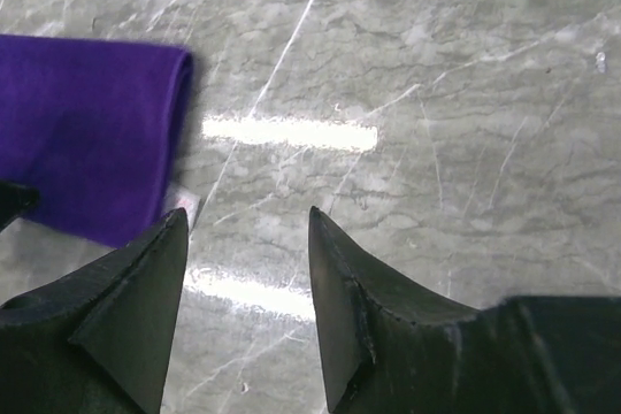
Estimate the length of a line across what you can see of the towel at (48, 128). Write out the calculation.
Real span: about 14.8 cm
Edges: (35, 220), (62, 38)
Apparent span = sqrt((62 - 35)^2 + (220 - 38)^2) = 184 px
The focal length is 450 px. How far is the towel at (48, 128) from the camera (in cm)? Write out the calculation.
Depth = focal length * real span / apparent span = 450 * 14.8 / 184 = 36.2 cm
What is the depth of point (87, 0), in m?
0.367
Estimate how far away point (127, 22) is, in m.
0.347
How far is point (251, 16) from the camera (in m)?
0.299
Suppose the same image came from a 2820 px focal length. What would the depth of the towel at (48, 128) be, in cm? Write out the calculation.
Depth = focal length * real span / apparent span = 2820 * 14.8 / 184 = 226.8 cm
